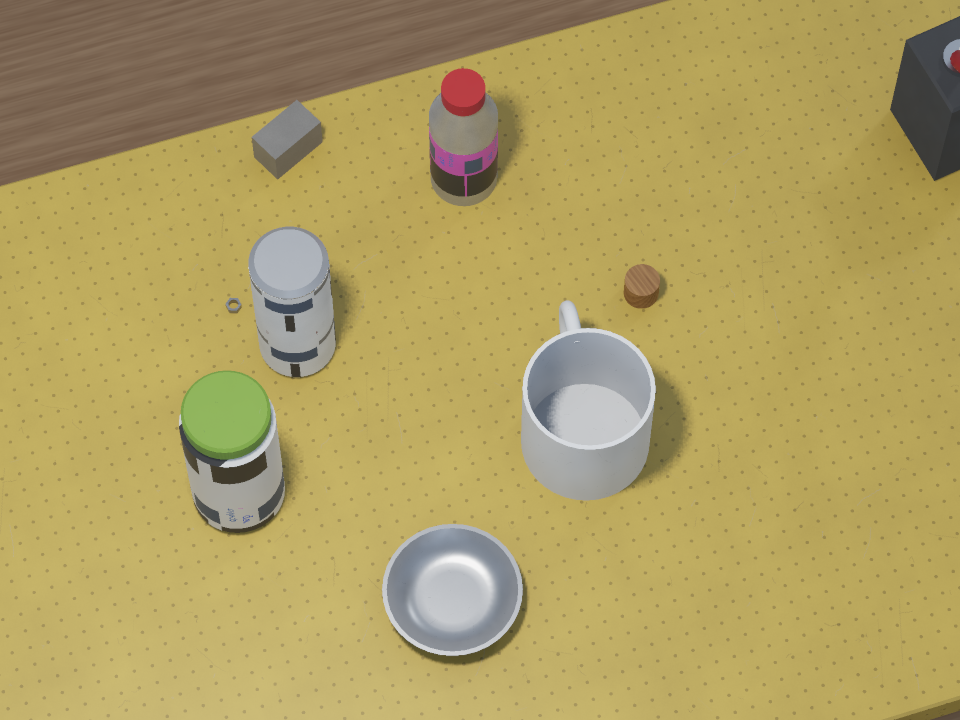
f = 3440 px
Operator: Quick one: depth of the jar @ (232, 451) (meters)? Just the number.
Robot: 2.20
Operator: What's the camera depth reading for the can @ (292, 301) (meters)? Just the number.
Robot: 2.26
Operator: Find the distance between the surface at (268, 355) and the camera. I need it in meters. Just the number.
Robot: 2.36
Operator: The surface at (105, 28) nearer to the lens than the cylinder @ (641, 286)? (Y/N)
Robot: N
